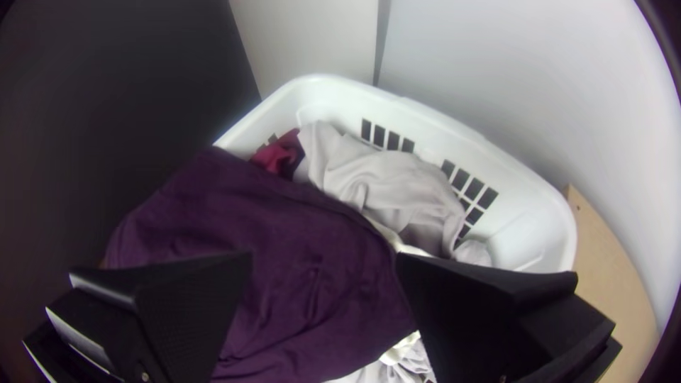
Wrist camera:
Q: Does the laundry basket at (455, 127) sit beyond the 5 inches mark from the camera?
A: Yep.
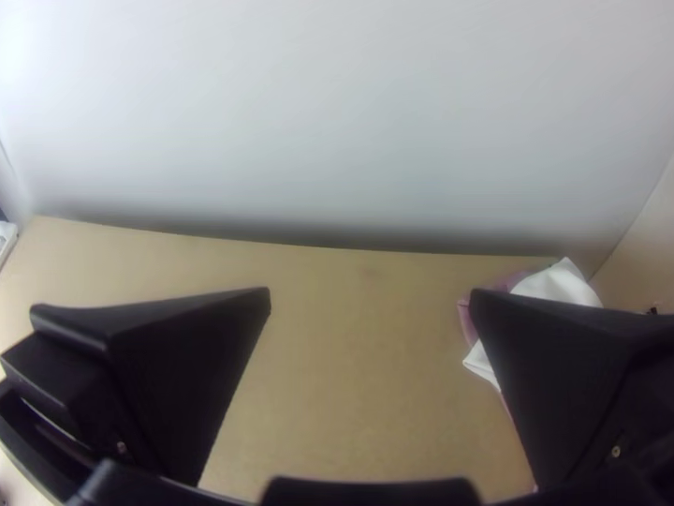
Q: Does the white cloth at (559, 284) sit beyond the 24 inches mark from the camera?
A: Nope.
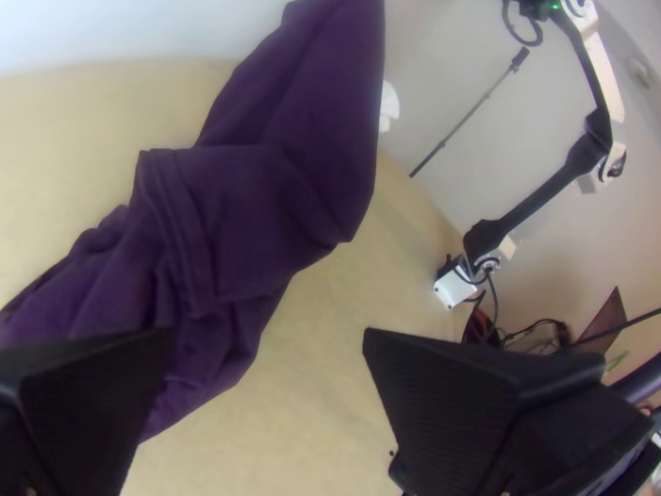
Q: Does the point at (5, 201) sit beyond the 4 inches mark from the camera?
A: Yep.
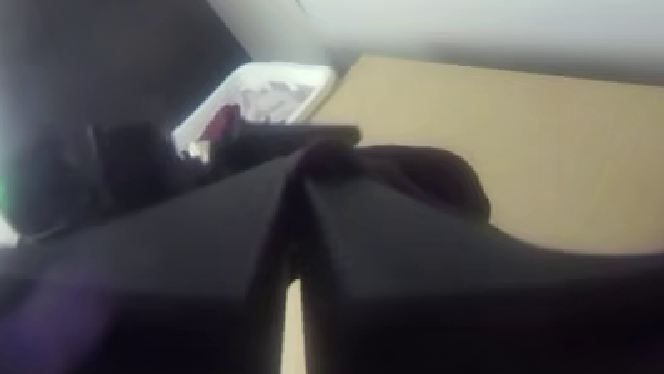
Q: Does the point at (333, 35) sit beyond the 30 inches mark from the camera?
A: Yep.
